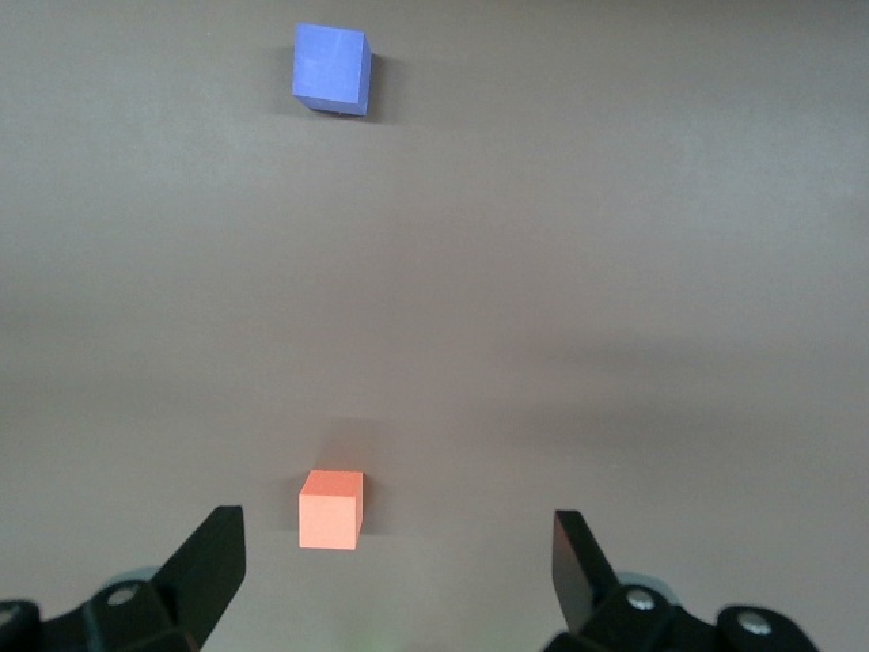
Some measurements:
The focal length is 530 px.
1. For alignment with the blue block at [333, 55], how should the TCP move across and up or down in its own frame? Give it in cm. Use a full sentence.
The sideways and vertical offset from the gripper's axis to the blue block at [333, 55] is 7.8 cm left and 26.4 cm up.
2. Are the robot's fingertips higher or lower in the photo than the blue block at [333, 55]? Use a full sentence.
In the photo, the robot's fingertips appear lower than the blue block at [333, 55].
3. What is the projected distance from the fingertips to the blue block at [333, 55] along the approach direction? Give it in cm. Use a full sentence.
The fingertips would draw even with the blue block at [333, 55] after a forward move of 33.0 cm.
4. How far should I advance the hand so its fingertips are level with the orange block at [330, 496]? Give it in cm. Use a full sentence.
To be level with the orange block at [330, 496], the gripper must still advance 37.9 cm.
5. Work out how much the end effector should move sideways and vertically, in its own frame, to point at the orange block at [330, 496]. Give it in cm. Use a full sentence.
It's 10.0 cm left and 16.4 cm down in the gripper's frame.
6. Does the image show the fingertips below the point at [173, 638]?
No.
